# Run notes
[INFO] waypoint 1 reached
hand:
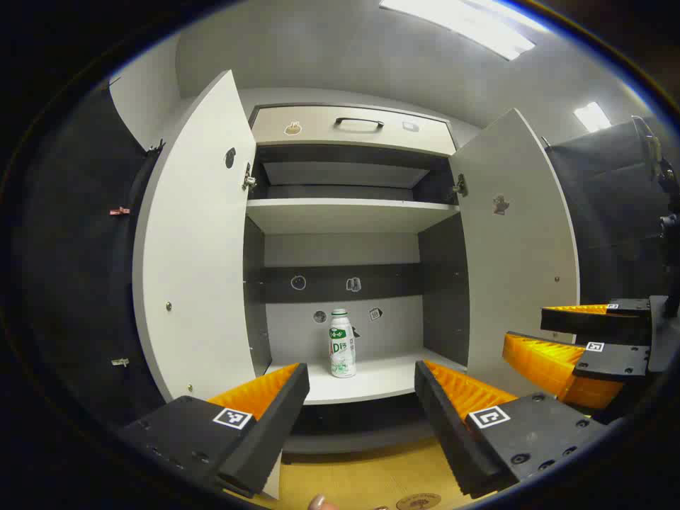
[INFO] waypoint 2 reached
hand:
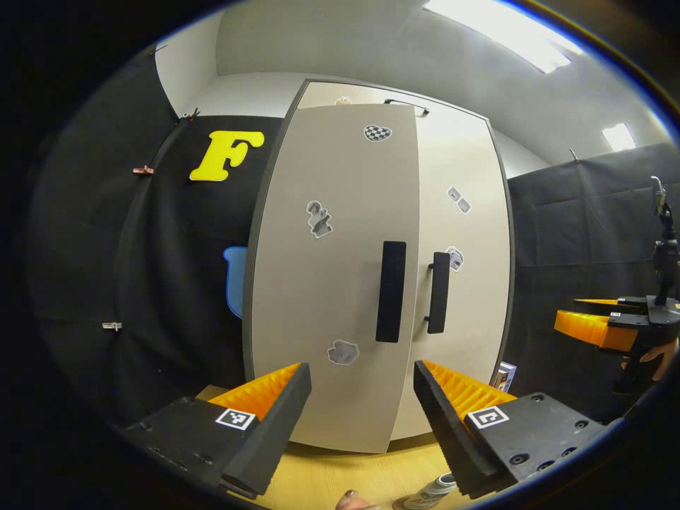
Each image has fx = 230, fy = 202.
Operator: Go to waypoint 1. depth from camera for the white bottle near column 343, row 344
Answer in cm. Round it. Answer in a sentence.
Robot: Looking through the camera, the white bottle near column 343, row 344 is about 52cm away.
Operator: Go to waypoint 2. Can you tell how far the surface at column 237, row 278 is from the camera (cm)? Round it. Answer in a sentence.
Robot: The camera is separated from the surface at column 237, row 278 by 89cm.
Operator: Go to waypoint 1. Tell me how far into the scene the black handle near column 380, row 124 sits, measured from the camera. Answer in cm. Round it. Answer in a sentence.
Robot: The black handle near column 380, row 124 appears at a camera distance of 49cm.
